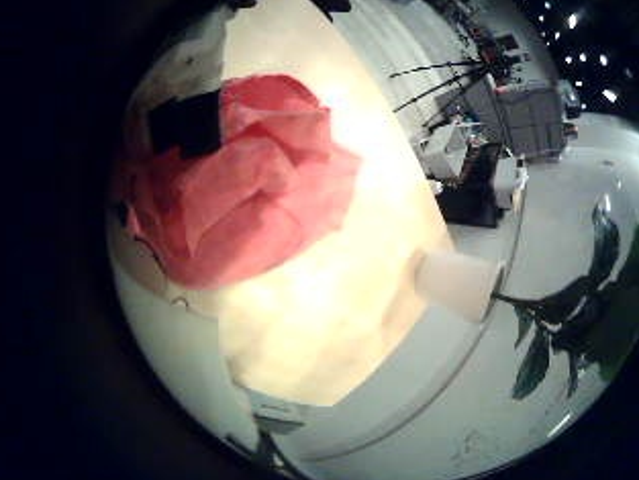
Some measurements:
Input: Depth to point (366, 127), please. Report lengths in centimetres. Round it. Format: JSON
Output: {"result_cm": 26}
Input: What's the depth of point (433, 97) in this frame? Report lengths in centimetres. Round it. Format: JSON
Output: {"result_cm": 98}
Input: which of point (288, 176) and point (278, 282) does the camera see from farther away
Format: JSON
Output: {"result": "point (278, 282)"}
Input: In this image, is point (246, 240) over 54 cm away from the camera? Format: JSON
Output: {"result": false}
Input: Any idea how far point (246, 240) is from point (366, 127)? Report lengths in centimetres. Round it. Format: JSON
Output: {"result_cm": 31}
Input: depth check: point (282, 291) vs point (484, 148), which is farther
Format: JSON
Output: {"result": "point (484, 148)"}
